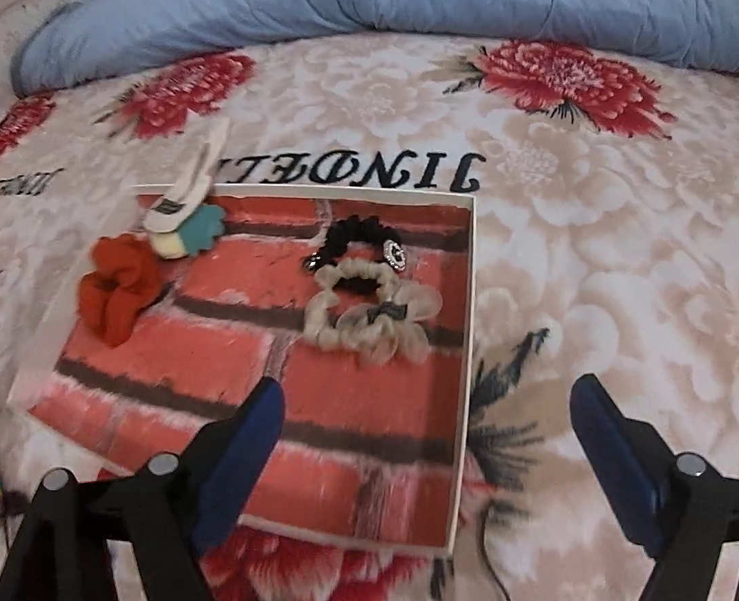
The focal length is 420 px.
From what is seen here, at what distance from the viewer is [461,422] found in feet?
0.702

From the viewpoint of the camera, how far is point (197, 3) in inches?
22.61

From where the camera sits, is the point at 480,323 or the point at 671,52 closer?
the point at 480,323

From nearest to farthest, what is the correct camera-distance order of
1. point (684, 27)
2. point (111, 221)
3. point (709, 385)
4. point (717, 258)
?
point (709, 385) < point (717, 258) < point (111, 221) < point (684, 27)

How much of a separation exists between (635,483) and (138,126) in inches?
25.61

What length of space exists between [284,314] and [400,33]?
0.521 meters

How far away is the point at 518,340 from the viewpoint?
0.263m

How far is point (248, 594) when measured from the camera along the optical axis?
0.191 metres

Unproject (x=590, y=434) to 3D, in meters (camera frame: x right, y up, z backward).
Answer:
(0.056, -0.036, -0.094)

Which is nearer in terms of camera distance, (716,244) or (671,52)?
(716,244)

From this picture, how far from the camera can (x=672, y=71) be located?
457 mm

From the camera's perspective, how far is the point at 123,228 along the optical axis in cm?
35.9

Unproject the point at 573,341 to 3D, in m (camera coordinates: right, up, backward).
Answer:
(0.132, -0.029, -0.252)

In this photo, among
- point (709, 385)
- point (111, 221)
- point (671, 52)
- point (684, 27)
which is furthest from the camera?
point (671, 52)

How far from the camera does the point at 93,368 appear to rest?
11.14 inches

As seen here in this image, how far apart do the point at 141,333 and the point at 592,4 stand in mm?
699

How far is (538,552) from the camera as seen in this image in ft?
0.609

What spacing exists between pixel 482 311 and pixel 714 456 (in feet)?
0.622

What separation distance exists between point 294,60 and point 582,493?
0.630 m

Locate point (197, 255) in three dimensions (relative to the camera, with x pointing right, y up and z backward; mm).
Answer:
(-147, 35, -336)

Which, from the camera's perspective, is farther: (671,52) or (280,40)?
(280,40)

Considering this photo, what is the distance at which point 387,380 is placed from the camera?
10.09 inches

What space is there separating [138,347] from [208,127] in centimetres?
30.6
